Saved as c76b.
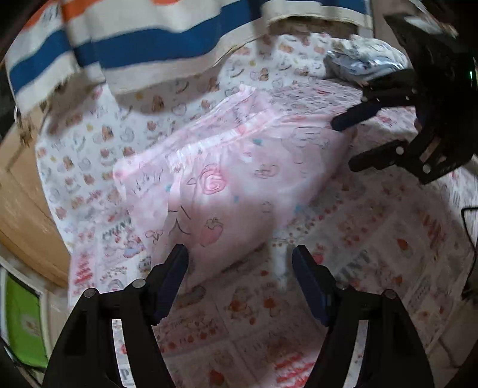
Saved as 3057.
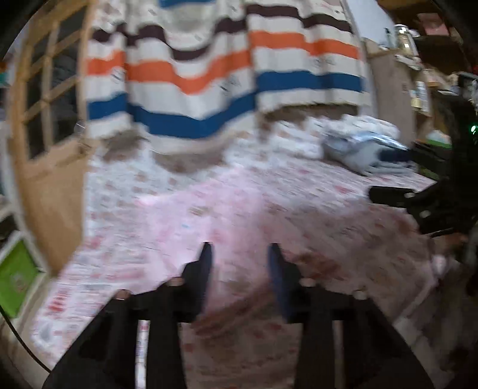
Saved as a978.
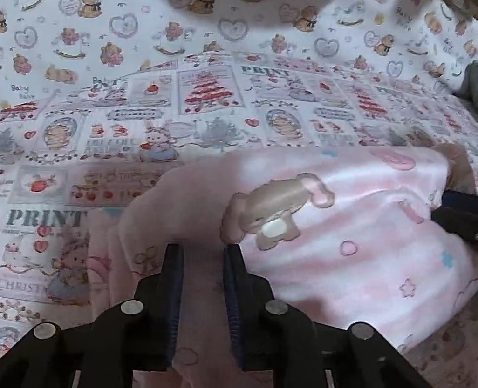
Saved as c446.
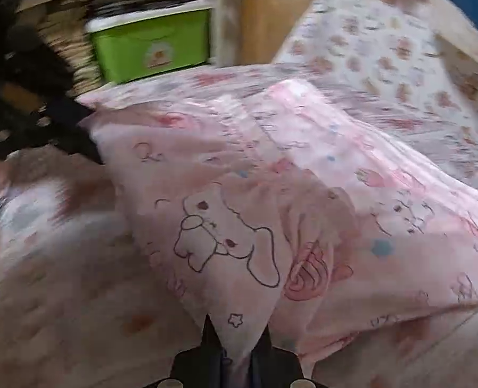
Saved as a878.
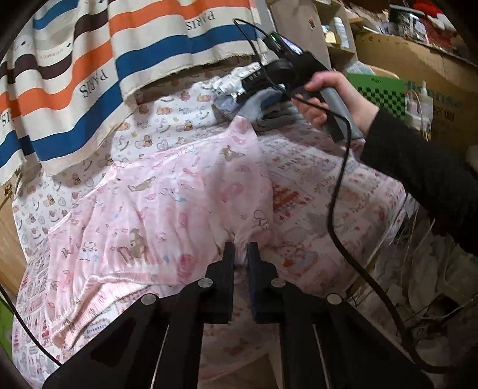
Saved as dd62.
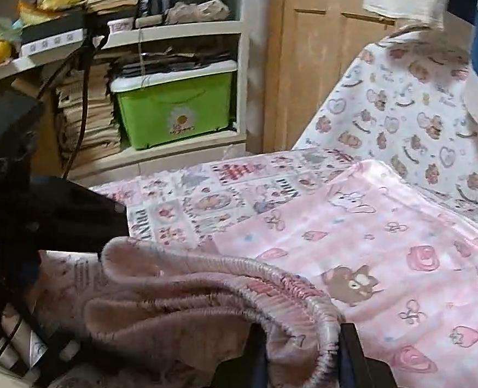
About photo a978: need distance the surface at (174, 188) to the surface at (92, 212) That's roughly 6.6 centimetres.
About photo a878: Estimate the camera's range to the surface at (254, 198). Close to 18.3 centimetres.
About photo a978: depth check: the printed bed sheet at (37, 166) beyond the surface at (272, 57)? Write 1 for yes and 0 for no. 0
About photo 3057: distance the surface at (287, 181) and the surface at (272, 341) I'd say 36.7 centimetres.
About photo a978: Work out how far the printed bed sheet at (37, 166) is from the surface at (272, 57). That's roughly 25.6 centimetres.
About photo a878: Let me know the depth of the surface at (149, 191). Close to 25.4 centimetres.
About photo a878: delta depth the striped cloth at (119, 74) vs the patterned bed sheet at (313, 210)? Approximately 11.3 centimetres.
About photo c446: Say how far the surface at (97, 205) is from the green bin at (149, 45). Roughly 105.9 centimetres.
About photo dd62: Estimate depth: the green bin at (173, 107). 117.8 centimetres from the camera.
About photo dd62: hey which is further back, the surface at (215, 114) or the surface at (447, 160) Farther: the surface at (215, 114)
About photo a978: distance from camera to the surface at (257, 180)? Around 12.0 centimetres.
